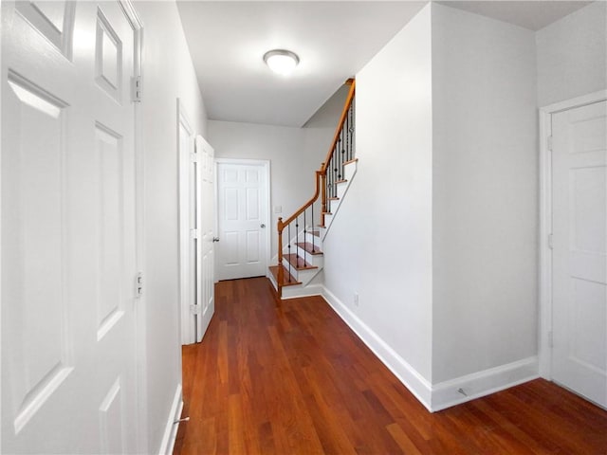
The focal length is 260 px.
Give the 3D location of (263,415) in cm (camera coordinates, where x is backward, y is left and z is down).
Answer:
(-166, 25, 119)

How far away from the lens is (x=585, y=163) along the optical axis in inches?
69.3

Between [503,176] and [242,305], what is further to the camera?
[242,305]

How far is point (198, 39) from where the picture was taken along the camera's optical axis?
2.09 meters

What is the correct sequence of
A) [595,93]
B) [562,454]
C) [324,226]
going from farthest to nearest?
[324,226], [595,93], [562,454]

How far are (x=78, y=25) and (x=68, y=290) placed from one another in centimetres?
66

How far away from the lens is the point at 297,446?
1446mm

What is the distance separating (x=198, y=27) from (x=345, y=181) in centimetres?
188

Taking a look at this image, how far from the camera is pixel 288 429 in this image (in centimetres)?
155

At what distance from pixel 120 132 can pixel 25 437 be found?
2.80 feet

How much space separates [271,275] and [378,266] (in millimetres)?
2370

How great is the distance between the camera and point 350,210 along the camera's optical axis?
9.50 feet

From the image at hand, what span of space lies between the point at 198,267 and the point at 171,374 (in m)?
1.08

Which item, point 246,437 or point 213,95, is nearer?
point 246,437

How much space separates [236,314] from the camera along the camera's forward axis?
316 cm

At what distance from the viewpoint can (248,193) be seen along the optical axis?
182 inches

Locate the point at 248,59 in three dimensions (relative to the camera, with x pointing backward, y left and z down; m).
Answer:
(-2.39, 0.50, -1.53)

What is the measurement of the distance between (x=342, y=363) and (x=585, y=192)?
7.00 feet

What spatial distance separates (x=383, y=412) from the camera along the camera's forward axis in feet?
5.54

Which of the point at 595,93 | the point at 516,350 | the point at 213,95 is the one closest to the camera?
the point at 595,93

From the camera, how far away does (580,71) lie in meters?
1.74

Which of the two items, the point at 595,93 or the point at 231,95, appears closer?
the point at 595,93

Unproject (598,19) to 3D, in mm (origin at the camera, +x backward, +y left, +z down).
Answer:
(-1630, -1833, -1291)
